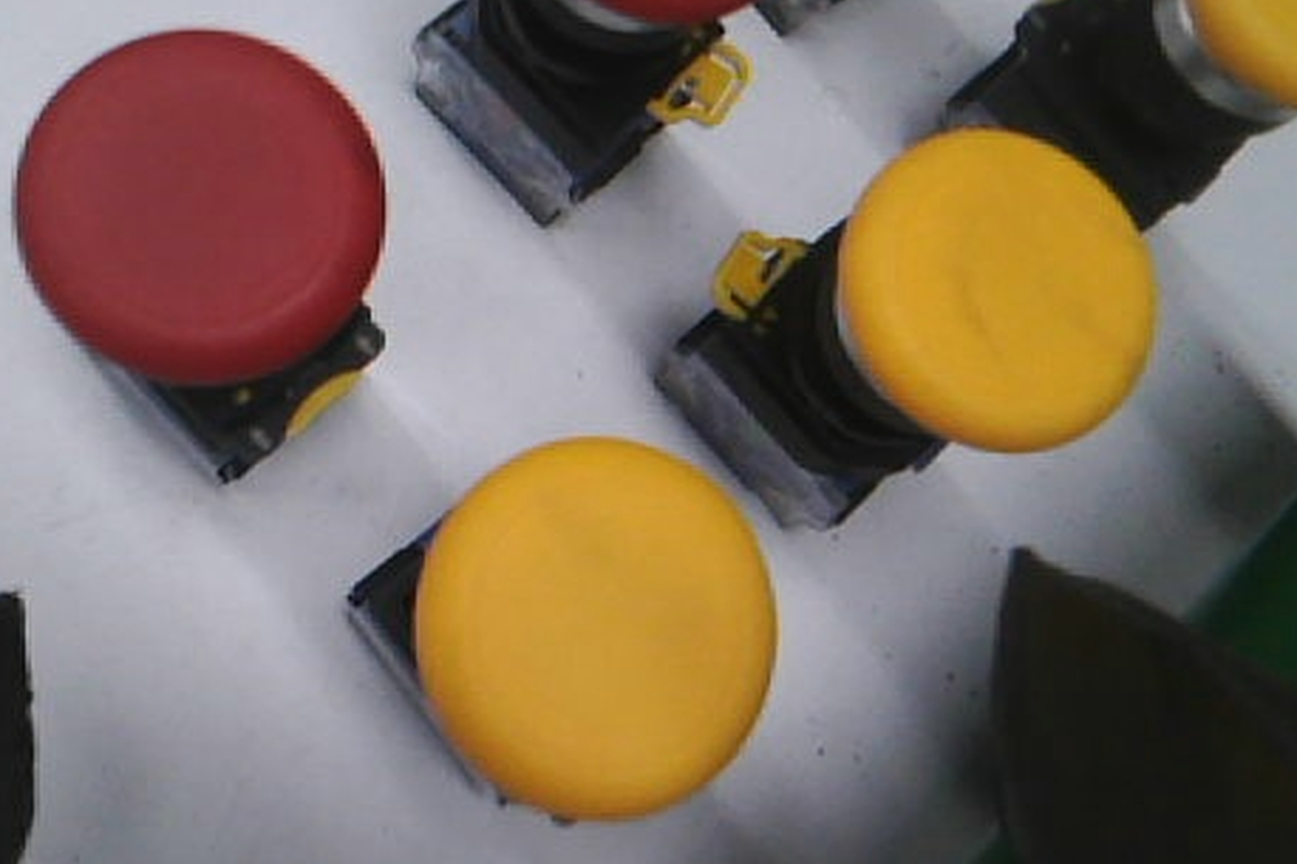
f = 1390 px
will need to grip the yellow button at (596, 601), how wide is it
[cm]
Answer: 3.7 centimetres wide.
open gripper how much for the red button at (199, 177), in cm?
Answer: Around 3.7 centimetres across.
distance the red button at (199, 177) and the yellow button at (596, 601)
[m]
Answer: ~0.060 metres
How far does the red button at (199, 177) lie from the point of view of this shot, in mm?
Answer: 145 millimetres, roughly.
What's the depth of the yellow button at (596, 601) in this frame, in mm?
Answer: Maybe 142 millimetres.
